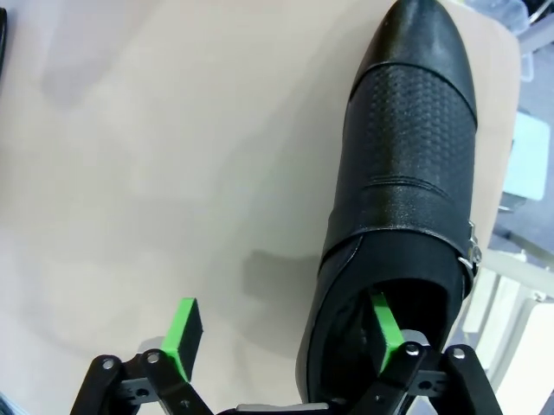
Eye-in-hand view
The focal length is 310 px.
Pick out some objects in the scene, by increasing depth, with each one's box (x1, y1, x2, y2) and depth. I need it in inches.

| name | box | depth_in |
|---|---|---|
| black object | [71, 342, 501, 415] | 3.1 |
| black leather shoe | [297, 0, 477, 403] | 4.4 |

